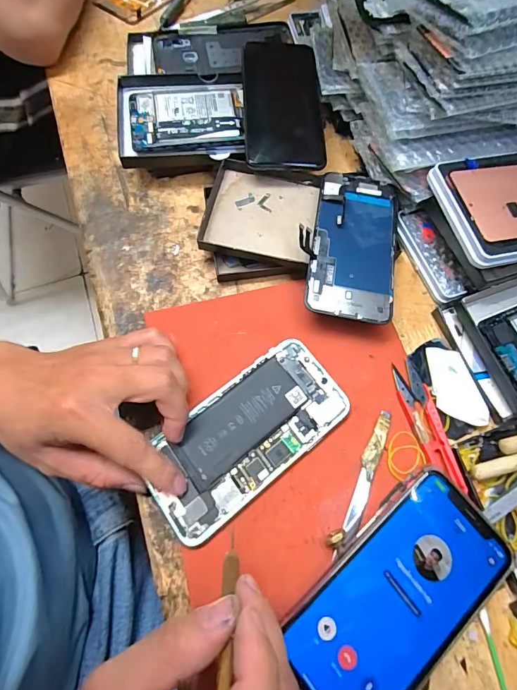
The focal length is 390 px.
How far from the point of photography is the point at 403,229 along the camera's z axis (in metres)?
0.35

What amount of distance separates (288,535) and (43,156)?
2.202ft

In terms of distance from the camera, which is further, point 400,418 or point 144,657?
point 400,418

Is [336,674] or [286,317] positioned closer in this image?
[336,674]

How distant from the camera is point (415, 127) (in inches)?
11.62

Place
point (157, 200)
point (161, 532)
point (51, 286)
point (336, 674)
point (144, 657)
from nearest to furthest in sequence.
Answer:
point (144, 657) → point (336, 674) → point (161, 532) → point (157, 200) → point (51, 286)

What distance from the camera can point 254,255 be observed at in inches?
12.92

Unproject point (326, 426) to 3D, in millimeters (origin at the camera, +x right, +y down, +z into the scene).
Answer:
(52, 57, 305)

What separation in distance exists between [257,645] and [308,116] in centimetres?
36.3

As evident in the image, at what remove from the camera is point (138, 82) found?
0.36 metres

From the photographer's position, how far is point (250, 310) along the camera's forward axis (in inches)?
13.12

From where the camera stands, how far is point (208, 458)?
0.970 feet

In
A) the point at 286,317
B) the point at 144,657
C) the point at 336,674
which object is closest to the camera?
the point at 144,657

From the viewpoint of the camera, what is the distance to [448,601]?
26.1cm

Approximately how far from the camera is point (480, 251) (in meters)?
0.28

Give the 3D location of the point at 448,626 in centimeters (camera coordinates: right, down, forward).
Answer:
(11.6, 16.5, 25.9)

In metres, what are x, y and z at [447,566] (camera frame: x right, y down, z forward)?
(0.120, 0.136, 0.266)

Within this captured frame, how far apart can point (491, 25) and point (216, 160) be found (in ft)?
0.78

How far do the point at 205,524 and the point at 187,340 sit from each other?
0.431 ft

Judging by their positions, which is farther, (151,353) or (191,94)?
(191,94)

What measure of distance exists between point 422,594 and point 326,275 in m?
0.22

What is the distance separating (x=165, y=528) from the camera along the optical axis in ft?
0.96

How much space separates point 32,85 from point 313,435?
606 mm
